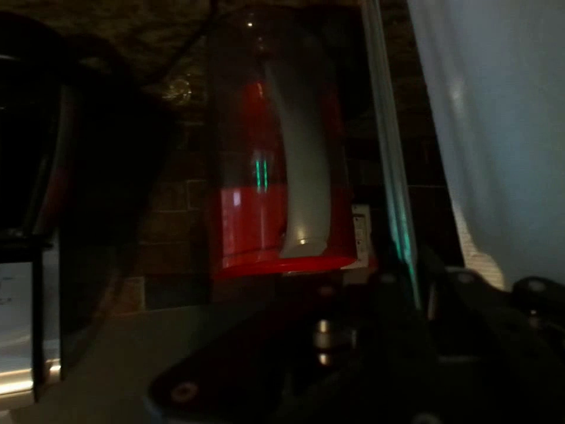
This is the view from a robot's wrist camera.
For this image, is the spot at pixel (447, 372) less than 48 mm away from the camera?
No.
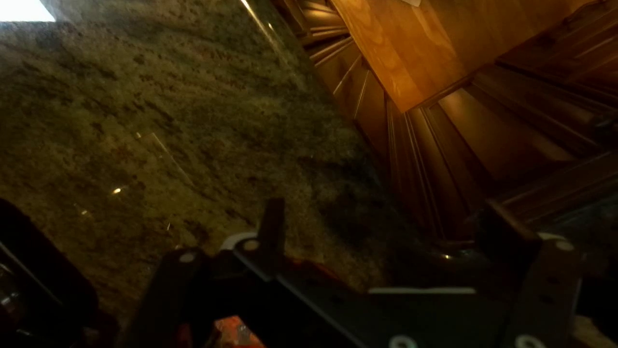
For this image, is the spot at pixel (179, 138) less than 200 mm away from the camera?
No.
